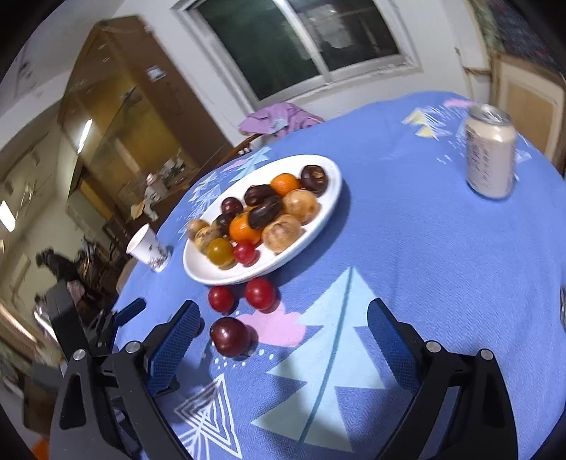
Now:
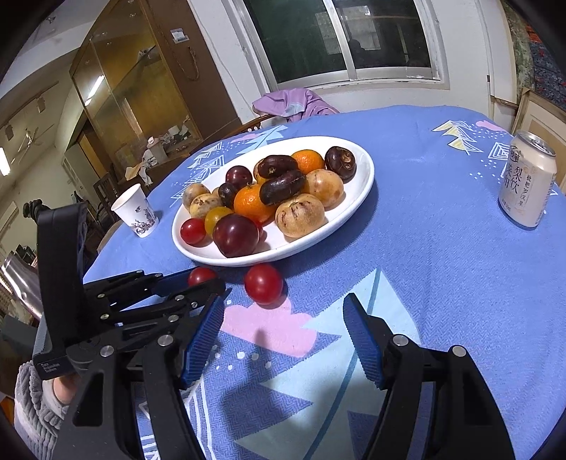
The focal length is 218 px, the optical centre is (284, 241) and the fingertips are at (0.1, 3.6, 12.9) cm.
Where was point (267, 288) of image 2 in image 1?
[263, 296]
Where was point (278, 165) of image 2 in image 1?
[258, 195]
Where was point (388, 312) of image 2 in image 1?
[361, 301]
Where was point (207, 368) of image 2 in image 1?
[226, 368]
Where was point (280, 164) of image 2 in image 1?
[259, 194]
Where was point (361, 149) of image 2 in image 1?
[330, 162]
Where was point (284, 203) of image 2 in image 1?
[268, 226]
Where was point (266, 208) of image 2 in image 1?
[256, 232]
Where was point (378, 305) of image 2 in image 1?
[352, 298]
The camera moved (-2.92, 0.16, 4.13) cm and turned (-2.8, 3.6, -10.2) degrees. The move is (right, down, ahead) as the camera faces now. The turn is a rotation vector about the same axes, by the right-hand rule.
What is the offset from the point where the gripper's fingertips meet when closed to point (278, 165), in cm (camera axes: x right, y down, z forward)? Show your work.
Same point in image 1: (258, 195)
Lens distortion: small
Corrected for the turn = (258, 195) rotated by (2.8, -3.6, 10.2) degrees = (253, 178)
Shift in x = 253 - 278 = -25 px
Pixels from centre = 253 - 284 = -31 px
Depth = (focal length × move right - pixels from centre × move ahead) / shift = (218 × (-2.92) - (-31) × 4.13) / (-25) = (-636.56 - (-128.03)) / (-25) = -508.53 / (-25) = 20.3 cm
Right of the camera ≈ -0.6 cm
Down from the camera ≈ -7.4 cm
From the fingertips = (right, down, depth) - fingertips = (-0.6, -7.4, 20.3) - (0.1, 3.6, 12.9) = (-0.7, -11.0, 7.4) cm
Would closing now pinch that exact spot? no
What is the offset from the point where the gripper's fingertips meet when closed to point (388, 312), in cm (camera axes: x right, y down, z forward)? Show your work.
Same point in image 1: (361, 301)
Lens distortion: too large to triangulate
Depth by eye ≈ 13.7 cm
Right of the camera ≈ 7.4 cm
Down from the camera ≈ 5.1 cm
From the fingertips = (right, down, depth) - fingertips = (7.4, 5.1, 13.7) - (0.1, 3.6, 12.9) = (7.3, 1.5, 0.8) cm
Would closing now pinch that exact spot? no
